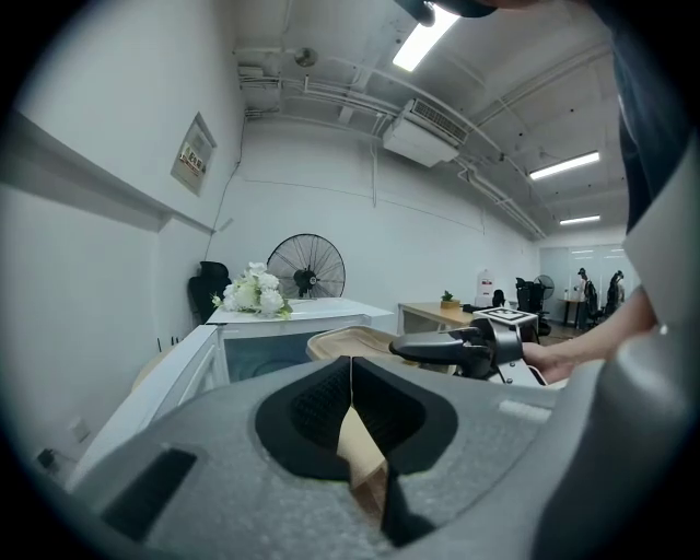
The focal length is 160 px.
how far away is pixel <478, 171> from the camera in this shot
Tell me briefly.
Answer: Maybe 6.7ft.
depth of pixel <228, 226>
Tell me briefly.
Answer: Close to 5.0ft.
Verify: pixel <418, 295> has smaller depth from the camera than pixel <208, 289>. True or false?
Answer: false
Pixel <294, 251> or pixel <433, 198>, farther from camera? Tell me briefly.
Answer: Pixel <433, 198> is further away.
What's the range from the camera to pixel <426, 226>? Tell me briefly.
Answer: Maybe 7.8ft.
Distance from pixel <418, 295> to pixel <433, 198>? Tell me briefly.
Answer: I'd say 5.3ft.
